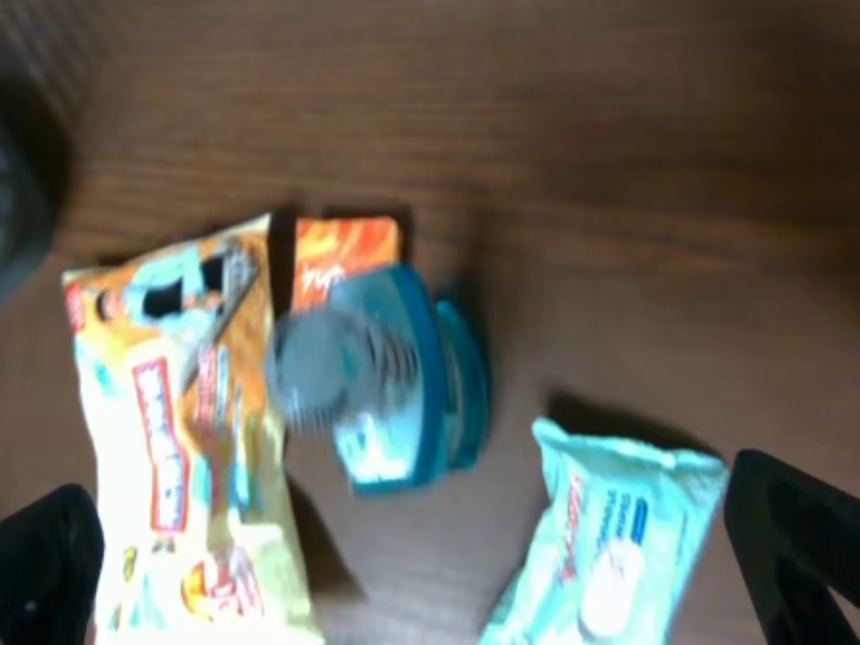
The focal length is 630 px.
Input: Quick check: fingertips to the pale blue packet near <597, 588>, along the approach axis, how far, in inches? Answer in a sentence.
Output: In the gripper's forward direction, the gap from the tips to the pale blue packet near <597, 588> measures 4.2 in.
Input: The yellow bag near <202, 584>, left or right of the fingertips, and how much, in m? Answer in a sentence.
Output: The sideways correction needed to align the end effector with the yellow bag near <202, 584> is 0.084 m left.
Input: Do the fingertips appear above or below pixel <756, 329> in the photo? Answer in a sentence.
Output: The fingertips appear below pixel <756, 329> in the photo.
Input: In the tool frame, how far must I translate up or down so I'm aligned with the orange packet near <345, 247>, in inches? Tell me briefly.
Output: Shift 1.3 in down.
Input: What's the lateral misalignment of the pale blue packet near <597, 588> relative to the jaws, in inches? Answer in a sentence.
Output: The left-right offset of the pale blue packet near <597, 588> with respect to the end effector is 3.2 in right.
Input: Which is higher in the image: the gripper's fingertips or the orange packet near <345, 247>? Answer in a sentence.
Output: In the image, the orange packet near <345, 247> appears higher than the gripper's fingertips.
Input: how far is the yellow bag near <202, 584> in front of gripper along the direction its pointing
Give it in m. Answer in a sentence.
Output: Looking down the gripper's axis, the fingertips are behind the yellow bag near <202, 584> by 0.122 m.
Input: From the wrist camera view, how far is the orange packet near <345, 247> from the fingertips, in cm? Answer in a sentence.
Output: The orange packet near <345, 247> lies roughly 21.9 cm from the fingertips.
